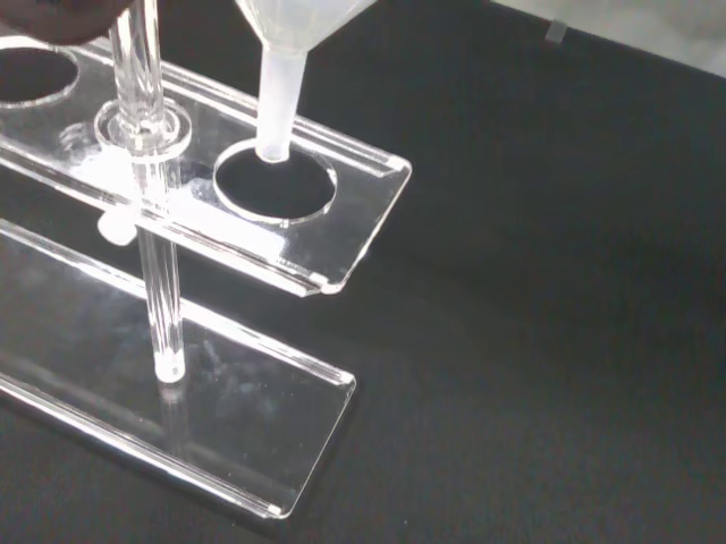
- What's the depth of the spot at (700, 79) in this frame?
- The depth is 70.7 centimeters.
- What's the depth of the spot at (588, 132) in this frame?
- The depth is 62.2 centimeters.
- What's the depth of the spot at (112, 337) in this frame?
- The depth is 41.4 centimeters.
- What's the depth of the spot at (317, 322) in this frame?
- The depth is 44.5 centimeters.
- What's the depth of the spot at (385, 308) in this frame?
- The depth is 46.1 centimeters.
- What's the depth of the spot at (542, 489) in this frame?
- The depth is 39.7 centimeters.
